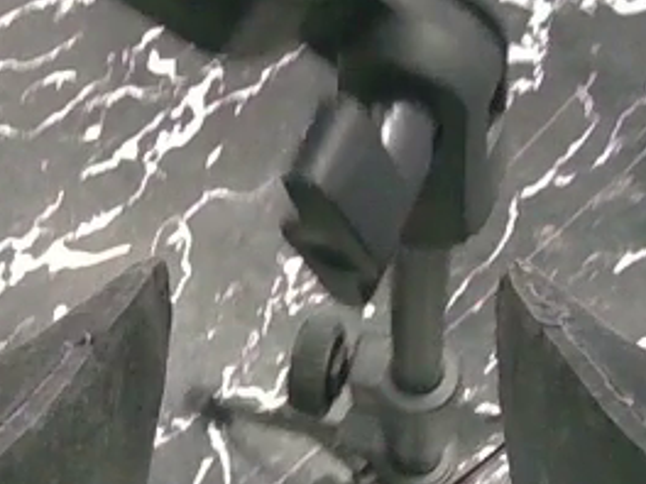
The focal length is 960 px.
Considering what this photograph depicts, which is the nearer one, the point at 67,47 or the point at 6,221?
the point at 6,221

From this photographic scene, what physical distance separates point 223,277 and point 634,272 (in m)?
0.17

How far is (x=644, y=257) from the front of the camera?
1.292 feet

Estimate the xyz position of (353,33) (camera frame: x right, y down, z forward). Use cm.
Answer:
(0.4, -2.8, 12.4)

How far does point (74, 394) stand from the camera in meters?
0.10

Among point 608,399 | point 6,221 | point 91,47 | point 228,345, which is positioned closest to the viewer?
point 608,399

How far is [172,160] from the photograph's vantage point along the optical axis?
17.07 inches

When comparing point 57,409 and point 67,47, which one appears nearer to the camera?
point 57,409

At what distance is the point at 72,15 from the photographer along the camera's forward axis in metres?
0.48

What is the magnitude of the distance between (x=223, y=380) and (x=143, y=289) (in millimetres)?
256

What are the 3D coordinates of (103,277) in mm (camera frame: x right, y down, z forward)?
(-92, 14, 408)

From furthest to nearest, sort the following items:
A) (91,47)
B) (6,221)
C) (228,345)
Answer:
1. (91,47)
2. (6,221)
3. (228,345)

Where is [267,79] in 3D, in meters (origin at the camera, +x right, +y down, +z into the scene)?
(-0.026, -0.077, 0.451)

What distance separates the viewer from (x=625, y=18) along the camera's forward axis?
0.45 m

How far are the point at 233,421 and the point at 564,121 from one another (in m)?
0.20

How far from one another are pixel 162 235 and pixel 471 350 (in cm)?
13.9

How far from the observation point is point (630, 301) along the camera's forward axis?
0.39m

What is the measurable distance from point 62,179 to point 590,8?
0.26 metres

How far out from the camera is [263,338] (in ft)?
1.28

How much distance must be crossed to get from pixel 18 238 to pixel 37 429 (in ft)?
1.15

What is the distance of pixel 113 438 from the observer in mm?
115

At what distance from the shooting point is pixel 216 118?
443mm
